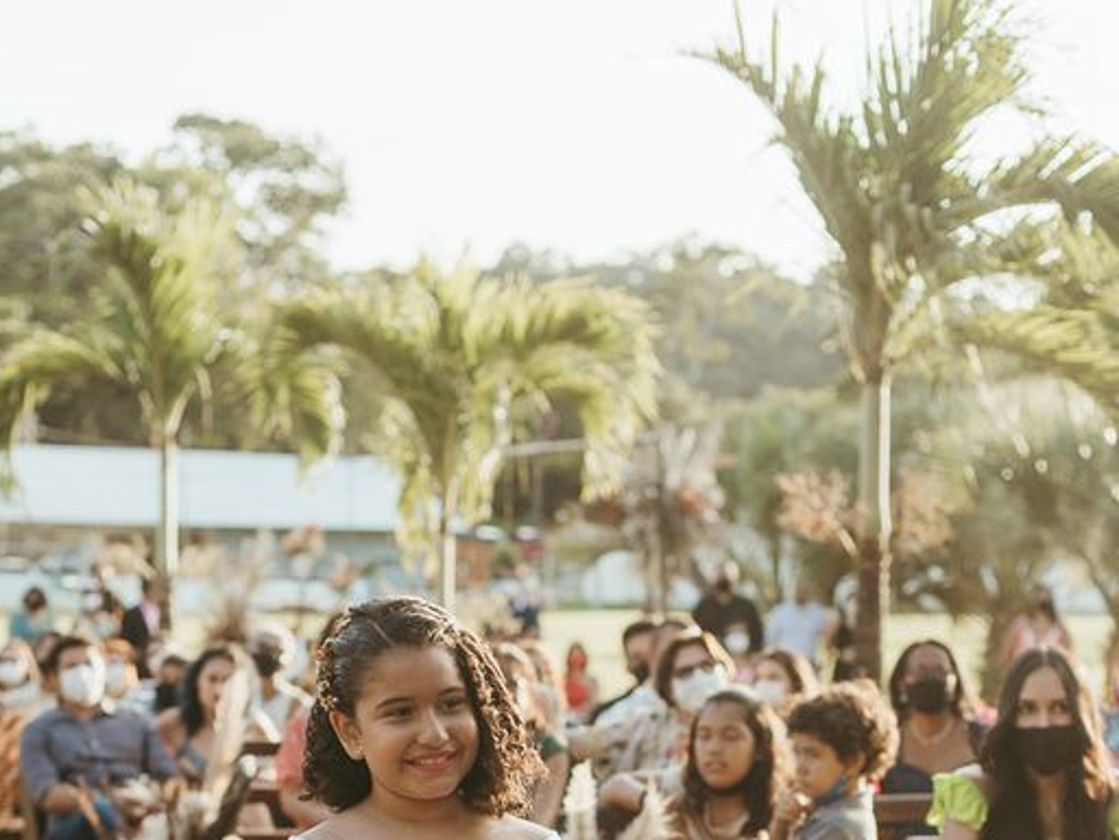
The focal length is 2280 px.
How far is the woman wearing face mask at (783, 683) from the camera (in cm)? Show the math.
Edges: (761, 653), (801, 700)
Actual size: about 25.0 cm
Apparent size = sqrt((801 - 761)^2 + (700 - 653)^2) = 62 px
Depth = focal length * actual size / apparent size = 2280 * 25.0 / 62 = 919.4 cm
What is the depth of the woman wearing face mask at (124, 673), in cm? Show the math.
Edges: (120, 638), (125, 707)
Actual size: about 33.9 cm
Apparent size = sqrt((125 - 120)^2 + (707 - 638)^2) = 69 px
Depth = focal length * actual size / apparent size = 2280 * 33.9 / 69 = 1120.2 cm
